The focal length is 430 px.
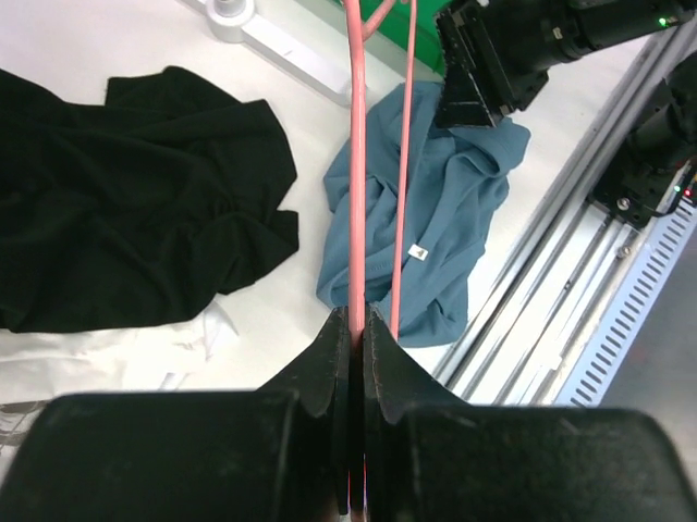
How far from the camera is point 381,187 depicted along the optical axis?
0.416 m

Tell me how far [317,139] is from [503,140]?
0.199 m

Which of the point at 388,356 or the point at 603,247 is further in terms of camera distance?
the point at 603,247

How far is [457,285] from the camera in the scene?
0.425 meters

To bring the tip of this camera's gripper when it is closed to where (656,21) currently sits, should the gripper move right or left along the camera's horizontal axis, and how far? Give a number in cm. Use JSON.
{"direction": "right", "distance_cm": 17.6}

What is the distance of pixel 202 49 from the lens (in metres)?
0.497

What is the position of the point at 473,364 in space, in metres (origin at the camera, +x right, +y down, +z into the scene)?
(0.120, 0.104, 0.427)

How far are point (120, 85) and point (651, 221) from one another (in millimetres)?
615

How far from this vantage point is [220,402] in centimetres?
3.3

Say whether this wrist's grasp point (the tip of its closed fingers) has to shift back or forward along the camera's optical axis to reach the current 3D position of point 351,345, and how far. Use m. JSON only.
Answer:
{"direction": "back", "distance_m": 0.043}

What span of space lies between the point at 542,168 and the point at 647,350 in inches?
8.85

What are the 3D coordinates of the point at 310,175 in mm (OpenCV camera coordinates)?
(-47, -94, 467)

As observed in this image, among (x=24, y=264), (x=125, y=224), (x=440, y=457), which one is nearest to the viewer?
(x=440, y=457)

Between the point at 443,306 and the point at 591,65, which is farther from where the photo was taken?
the point at 591,65

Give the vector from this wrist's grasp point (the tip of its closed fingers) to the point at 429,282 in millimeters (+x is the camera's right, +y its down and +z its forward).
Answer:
(71, 0, 255)

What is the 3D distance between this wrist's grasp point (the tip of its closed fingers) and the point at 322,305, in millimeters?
287

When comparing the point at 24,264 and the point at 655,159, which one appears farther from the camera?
the point at 655,159

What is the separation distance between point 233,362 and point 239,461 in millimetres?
407

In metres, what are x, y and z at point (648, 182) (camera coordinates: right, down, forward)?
(0.332, -0.090, 0.475)

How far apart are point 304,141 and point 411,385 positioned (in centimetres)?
43.1

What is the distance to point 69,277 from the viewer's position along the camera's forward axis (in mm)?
339

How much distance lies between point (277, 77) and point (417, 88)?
0.163 meters

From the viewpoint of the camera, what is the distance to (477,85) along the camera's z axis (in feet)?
1.095

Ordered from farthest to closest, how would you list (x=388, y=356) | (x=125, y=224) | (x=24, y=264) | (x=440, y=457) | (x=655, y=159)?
1. (x=655, y=159)
2. (x=125, y=224)
3. (x=24, y=264)
4. (x=388, y=356)
5. (x=440, y=457)

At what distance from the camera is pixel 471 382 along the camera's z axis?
42.2 centimetres

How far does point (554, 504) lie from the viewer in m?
0.028

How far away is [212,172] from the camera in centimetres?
42.9
